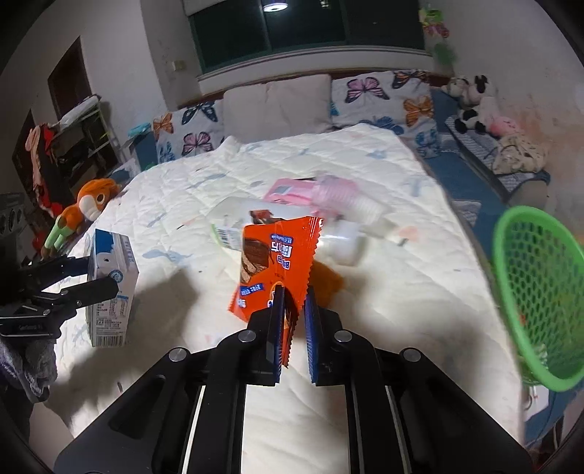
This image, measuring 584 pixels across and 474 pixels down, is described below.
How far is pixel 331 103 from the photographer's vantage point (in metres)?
0.95

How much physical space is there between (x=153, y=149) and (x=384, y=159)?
5.005ft

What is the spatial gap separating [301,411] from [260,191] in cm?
29.9

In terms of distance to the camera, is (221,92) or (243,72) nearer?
(221,92)

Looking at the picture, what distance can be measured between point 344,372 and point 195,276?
214 mm

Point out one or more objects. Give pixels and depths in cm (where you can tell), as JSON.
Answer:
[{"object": "quilted bed", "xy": [401, 291], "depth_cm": 18.0}, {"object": "orange snack wrapper", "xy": [273, 262], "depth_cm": 13.4}, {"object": "clear plastic bottle", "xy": [347, 204]}, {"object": "green mesh basket", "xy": [536, 291]}, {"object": "pink packet", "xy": [292, 191], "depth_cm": 28.0}]

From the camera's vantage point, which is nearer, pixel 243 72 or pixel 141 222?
pixel 141 222

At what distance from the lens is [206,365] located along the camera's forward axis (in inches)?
2.68

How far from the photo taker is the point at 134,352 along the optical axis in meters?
0.17

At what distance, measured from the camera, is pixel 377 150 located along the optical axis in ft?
1.28

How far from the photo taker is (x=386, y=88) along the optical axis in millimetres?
846

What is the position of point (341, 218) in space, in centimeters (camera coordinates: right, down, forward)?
(4.6, -1.6, 21.2)

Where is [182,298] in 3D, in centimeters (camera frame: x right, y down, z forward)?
(-12.1, 6.9, 21.7)

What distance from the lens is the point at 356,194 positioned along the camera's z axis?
0.20 m

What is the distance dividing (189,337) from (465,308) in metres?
0.26

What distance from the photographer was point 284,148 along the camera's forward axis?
464 mm

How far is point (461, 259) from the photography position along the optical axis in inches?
7.24

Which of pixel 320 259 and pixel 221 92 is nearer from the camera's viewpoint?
pixel 320 259
